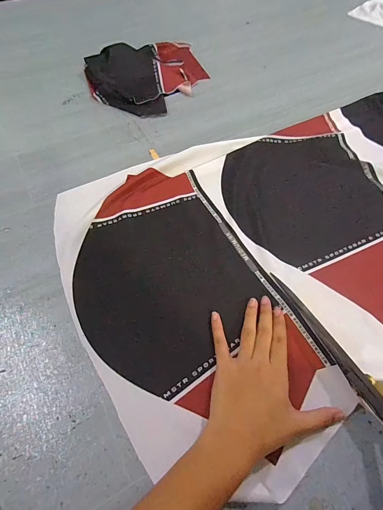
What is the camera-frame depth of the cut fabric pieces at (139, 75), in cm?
58.9
